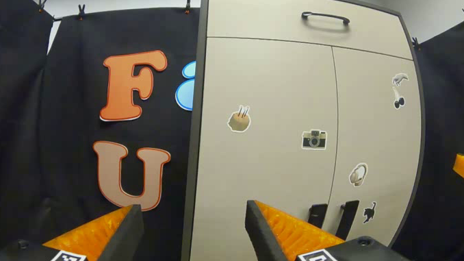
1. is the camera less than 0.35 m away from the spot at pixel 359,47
no
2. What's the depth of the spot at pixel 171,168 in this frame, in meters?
Somewhere near 0.816 m.
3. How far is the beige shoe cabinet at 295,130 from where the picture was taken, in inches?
The depth is 17.3 in.
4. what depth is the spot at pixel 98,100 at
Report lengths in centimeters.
About 79.8 cm from the camera.
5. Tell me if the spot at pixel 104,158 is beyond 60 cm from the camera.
yes
